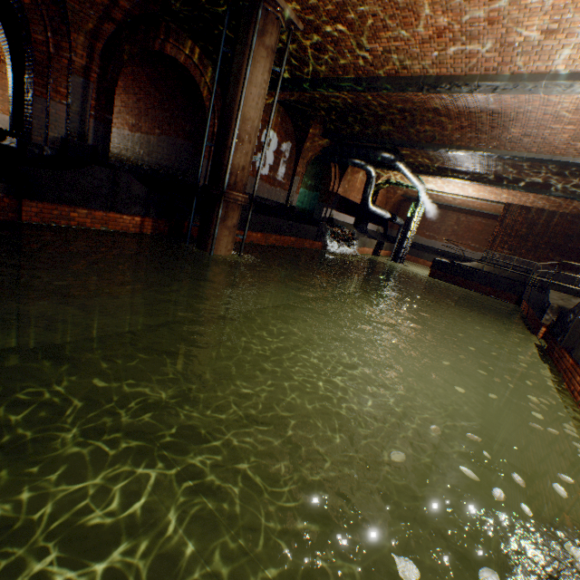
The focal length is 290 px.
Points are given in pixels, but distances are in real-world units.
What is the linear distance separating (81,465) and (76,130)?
8.18m

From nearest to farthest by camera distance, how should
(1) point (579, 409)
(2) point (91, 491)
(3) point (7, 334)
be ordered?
(1) point (579, 409) < (2) point (91, 491) < (3) point (7, 334)

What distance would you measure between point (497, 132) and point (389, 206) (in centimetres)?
1831

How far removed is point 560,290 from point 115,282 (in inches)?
861

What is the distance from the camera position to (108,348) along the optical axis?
8.21 m

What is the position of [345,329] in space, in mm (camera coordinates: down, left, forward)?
(2309, -3264, 16984)

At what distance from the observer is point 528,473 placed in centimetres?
515

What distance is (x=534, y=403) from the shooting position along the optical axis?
21.4 ft

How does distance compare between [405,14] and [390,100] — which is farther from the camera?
[390,100]

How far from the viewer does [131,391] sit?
7637mm

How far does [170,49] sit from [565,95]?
35.2 feet

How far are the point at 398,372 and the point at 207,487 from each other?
32.7 feet

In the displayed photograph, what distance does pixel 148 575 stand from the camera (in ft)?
14.8

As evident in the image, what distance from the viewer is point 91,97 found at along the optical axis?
7766 millimetres

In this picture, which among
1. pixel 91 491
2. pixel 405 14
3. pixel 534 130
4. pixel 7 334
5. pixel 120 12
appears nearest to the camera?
pixel 91 491

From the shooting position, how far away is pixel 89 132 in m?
8.09

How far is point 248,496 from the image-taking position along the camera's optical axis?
606 centimetres

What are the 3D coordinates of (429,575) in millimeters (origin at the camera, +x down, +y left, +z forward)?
(4907, -2387, 4977)

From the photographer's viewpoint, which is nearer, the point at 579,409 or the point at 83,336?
the point at 579,409

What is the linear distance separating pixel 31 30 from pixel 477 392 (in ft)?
59.2

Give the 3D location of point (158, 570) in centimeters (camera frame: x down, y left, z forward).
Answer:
(444, 209, 459)

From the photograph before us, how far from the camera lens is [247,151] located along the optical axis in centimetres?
744

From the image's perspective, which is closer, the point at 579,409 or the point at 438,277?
the point at 579,409
